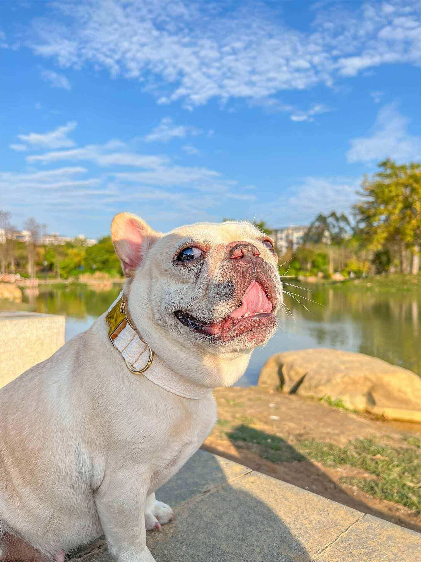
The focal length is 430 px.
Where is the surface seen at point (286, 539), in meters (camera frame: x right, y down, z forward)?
(0.44, 1.49, 2.45)

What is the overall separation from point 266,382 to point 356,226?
182 feet

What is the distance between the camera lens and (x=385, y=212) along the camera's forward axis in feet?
140

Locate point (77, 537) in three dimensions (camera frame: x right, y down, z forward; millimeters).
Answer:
(-671, 1296, 2162)

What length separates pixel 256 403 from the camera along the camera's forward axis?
7.62 metres

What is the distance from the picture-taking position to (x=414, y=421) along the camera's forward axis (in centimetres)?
710

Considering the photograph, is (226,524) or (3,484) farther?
(226,524)

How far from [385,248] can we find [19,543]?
53.5m

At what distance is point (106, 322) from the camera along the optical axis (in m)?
2.26

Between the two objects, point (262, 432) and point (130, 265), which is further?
point (262, 432)

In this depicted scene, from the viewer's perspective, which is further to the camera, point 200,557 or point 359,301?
point 359,301

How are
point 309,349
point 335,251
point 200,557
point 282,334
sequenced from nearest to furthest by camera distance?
point 200,557
point 309,349
point 282,334
point 335,251

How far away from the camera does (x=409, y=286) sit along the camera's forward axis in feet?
122

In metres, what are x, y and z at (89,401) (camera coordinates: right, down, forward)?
(-0.57, 0.57, 2.03)

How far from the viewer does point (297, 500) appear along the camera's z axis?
2.84 meters

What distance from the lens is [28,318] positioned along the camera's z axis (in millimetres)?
4094

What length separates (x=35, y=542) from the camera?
2131 millimetres

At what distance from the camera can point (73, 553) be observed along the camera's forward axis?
2.39 metres

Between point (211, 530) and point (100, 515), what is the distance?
0.87 meters

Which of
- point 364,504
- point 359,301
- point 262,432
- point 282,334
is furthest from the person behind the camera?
point 359,301

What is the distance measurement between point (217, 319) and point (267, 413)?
545cm

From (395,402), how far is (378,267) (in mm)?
54496

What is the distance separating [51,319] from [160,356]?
251cm
